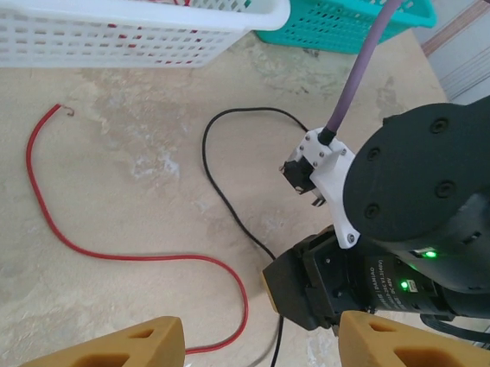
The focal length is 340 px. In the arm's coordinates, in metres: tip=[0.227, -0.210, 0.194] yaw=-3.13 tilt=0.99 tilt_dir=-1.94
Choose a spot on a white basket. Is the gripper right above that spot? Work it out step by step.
White basket: at (29, 34)
Where the gripper would land: (129, 346)
Offset right in the picture ≈ -0.103 m
Offset up in the picture ≈ 0.175 m
Picture right, in the arm's axes = (cos(yaw), sin(yaw)) = (cos(-3.13), sin(-3.13)) = (-1.000, -0.012)
Picture up, in the arm's axes = (-sin(yaw), cos(yaw)) = (0.012, -1.000)
Move = offset right × picture right + offset up × picture up = -0.103 × (-1.000, -0.012) + 0.175 × (0.012, -1.000) = (0.105, -0.174) m
New position = tip + move = (0.227, -0.210) + (0.105, -0.174) = (0.332, -0.384) m
Distance to move = √(0.105² + (-0.174)²) = 0.203 m
Lined up (within 0.02 m)? 0.203 ≥ 0.02, so no
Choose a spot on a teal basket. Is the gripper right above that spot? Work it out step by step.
Teal basket: at (337, 25)
Where the gripper would land: (129, 346)
Offset right in the picture ≈ 0.164 m
Offset up in the picture ≈ 0.352 m
Picture right, in the arm's axes = (cos(yaw), sin(yaw)) = (cos(-3.13), sin(-3.13)) = (-1.000, -0.012)
Picture up, in the arm's axes = (-sin(yaw), cos(yaw)) = (0.012, -1.000)
Move = offset right × picture right + offset up × picture up = 0.164 × (-1.000, -0.012) + 0.352 × (0.012, -1.000) = (-0.160, -0.354) m
New position = tip + move = (0.227, -0.210) + (-0.160, -0.354) = (0.067, -0.564) m
Distance to move = √((-0.160)² + (-0.354)²) = 0.388 m
Lined up (within 0.02 m)? 0.388 ≥ 0.02, so no
